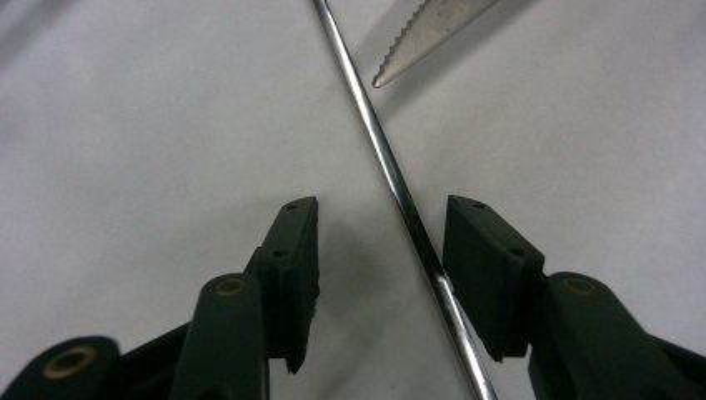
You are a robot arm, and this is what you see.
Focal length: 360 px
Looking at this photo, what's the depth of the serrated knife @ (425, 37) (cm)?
9.7 centimeters.

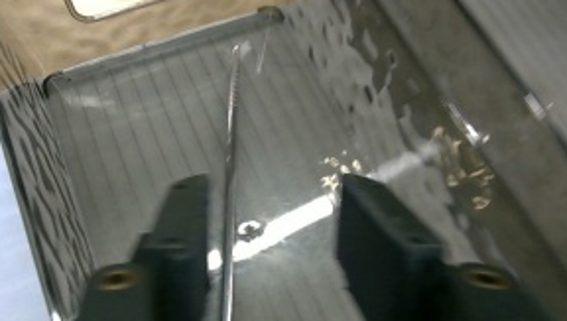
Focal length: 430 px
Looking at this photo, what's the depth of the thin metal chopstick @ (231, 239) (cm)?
20.7 centimeters.

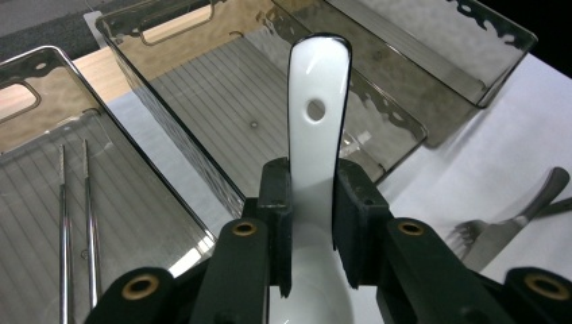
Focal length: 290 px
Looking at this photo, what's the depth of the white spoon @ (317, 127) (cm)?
8.5 centimeters.

